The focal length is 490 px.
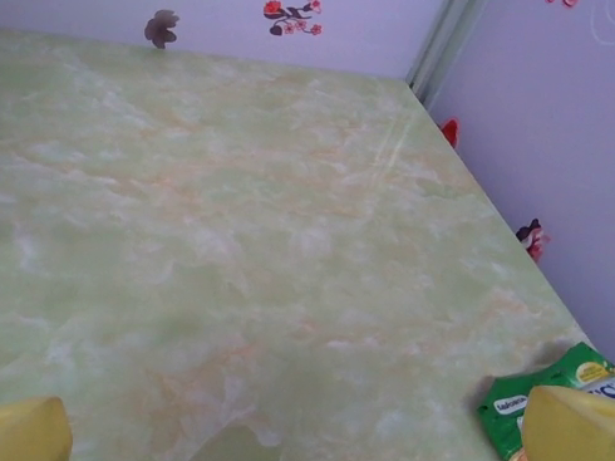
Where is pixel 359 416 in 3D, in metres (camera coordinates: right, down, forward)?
(0.029, 0.106, 0.281)

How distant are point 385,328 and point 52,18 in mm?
426

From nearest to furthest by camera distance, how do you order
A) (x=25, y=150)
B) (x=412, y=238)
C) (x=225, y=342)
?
1. (x=225, y=342)
2. (x=25, y=150)
3. (x=412, y=238)

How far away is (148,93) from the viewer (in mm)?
443

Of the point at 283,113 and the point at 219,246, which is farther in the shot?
the point at 283,113

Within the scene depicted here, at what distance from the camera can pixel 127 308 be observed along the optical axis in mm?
285

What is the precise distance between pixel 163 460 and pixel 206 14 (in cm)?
42.8

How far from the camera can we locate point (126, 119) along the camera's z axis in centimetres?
40.7

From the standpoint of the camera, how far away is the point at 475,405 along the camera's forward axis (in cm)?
30.9

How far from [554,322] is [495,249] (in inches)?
2.98

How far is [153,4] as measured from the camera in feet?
1.563

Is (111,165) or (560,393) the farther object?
(111,165)

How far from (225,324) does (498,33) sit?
1.401 feet

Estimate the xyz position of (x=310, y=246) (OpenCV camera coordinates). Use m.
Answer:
(0.002, 0.012, 0.365)

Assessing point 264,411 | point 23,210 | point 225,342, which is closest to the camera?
point 264,411

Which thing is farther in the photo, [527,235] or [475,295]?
[527,235]

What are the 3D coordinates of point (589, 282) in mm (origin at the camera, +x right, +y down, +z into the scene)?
(237, 43, 418)

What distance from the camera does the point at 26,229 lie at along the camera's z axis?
30.2 centimetres

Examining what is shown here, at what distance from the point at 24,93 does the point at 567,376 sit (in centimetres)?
46.3

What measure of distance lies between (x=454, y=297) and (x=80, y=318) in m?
0.259

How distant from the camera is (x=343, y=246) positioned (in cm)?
37.5

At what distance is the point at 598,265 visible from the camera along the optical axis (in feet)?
1.350

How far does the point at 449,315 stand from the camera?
1.169 ft
